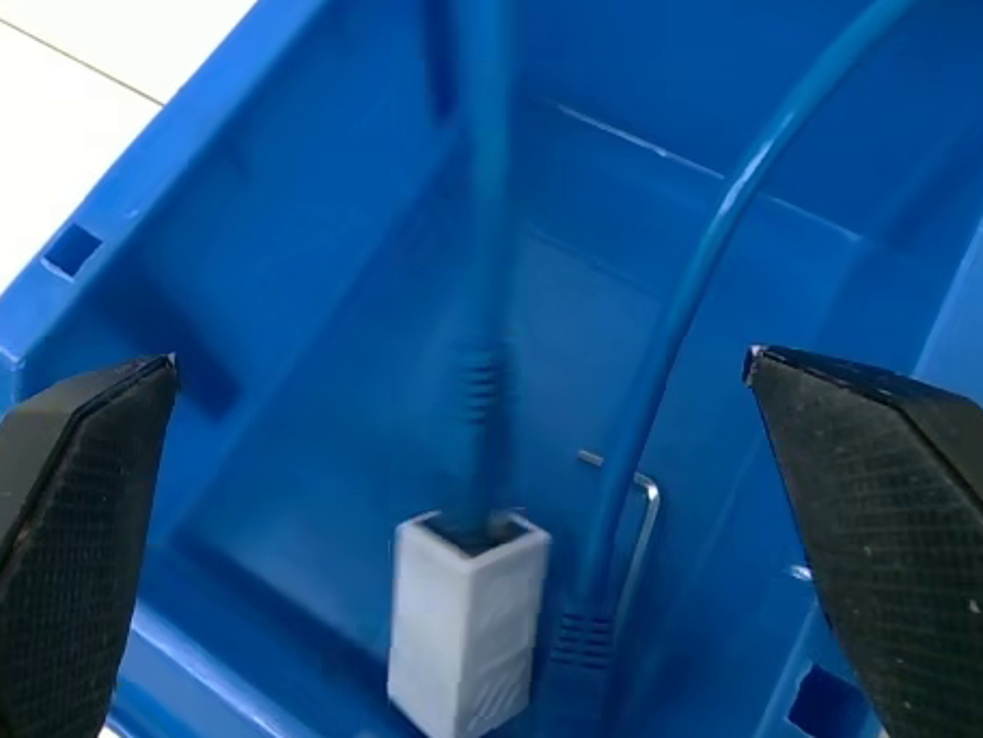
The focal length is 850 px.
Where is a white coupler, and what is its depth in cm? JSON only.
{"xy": [466, 633], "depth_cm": 14.7}
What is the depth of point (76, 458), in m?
0.072
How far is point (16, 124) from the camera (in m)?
0.258
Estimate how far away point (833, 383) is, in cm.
8.4
